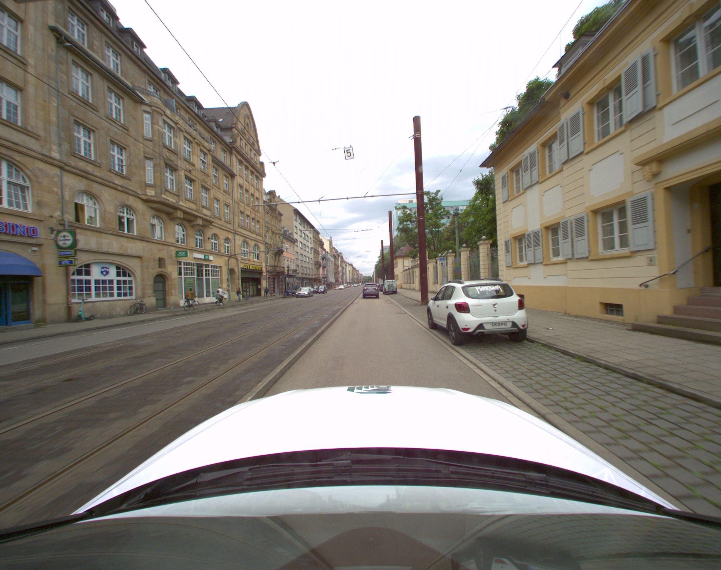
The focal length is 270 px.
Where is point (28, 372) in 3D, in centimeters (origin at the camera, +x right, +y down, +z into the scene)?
(-630, 164, 504)

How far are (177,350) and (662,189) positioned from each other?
38.6 feet

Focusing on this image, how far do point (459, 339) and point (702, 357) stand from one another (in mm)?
3771

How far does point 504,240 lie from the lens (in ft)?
44.1

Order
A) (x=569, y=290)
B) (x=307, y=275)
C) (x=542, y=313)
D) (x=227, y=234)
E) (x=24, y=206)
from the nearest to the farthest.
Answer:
(x=569, y=290) → (x=542, y=313) → (x=24, y=206) → (x=227, y=234) → (x=307, y=275)

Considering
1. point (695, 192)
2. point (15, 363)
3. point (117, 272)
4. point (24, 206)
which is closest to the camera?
point (15, 363)

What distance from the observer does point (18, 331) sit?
11836 millimetres

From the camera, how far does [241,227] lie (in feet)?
115

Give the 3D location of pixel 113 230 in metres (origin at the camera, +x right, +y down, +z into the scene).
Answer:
(-16.36, -3.40, 17.50)

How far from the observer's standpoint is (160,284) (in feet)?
71.1

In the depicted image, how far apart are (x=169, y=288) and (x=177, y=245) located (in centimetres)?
375

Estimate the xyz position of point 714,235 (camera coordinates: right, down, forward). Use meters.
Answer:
(8.07, -1.09, 6.24)

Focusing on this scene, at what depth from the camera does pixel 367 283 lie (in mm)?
28870

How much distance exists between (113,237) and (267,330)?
53.6ft

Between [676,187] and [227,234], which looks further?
[227,234]

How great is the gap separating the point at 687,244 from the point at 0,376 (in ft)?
47.1

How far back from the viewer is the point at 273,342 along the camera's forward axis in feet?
22.8

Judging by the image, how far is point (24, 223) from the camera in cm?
1295

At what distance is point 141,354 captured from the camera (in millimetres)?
6114

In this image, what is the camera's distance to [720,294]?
5659 millimetres

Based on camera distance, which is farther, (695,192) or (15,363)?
(695,192)

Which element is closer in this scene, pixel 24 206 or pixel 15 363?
pixel 15 363

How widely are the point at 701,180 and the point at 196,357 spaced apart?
11.6 metres
